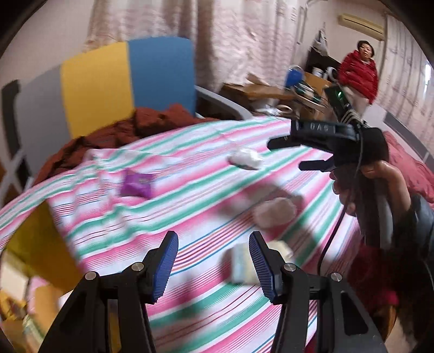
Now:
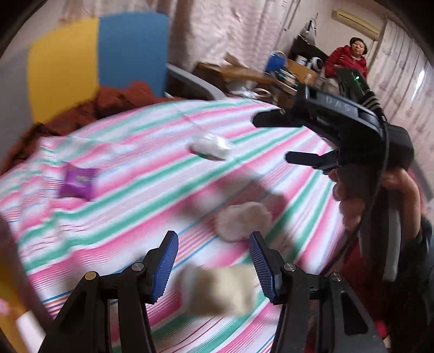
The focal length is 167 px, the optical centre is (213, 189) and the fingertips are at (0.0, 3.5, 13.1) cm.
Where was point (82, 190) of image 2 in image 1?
[143, 190]
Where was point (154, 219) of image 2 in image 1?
[206, 212]
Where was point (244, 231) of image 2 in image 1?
[275, 220]
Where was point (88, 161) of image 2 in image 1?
[143, 168]
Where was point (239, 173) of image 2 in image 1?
[269, 179]
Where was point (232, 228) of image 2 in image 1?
[266, 218]
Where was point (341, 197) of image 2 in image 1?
[338, 191]
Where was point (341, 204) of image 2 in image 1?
[340, 197]
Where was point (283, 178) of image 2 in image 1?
[305, 183]
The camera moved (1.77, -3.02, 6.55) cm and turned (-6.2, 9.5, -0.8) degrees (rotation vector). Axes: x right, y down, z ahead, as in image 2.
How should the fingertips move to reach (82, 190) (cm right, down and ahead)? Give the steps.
In image 1: (143, 190)
Lens distortion: too large to triangulate
Depth: about 18.0 cm
Right of the camera: about -18.1 cm
Down from the camera: about 0.2 cm
Offset = (right, down, depth) - fingertips = (-18.1, 0.2, 18.0) - (0.0, 3.5, 13.1) = (-18.1, -3.3, 4.9) cm
Between the fingers? no
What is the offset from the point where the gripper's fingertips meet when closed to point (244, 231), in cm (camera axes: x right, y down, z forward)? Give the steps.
In image 1: (275, 220)
Lens distortion: small
Without the rotation = (275, 220) rotated by (6.2, -9.5, 0.8) degrees = (244, 201)
Disparity in y = 201 - 231 = -30 px
Pixels from centre = 201 - 189 = 12 px
Depth = (focal length * move down - pixels from centre * move ahead) / disparity = (167 * (-3.02) - 12 * 6.55) / (-30) = (-504.34 - 78.6) / (-30) = -582.94 / (-30) = 19.4 cm
Right of the camera: about 3.7 cm
Down from the camera: about 5.0 cm
Offset = (right, down, depth) - fingertips = (3.7, 5.0, 19.4) - (0.0, 3.5, 13.1) = (3.7, 1.5, 6.3) cm
Between the fingers? no
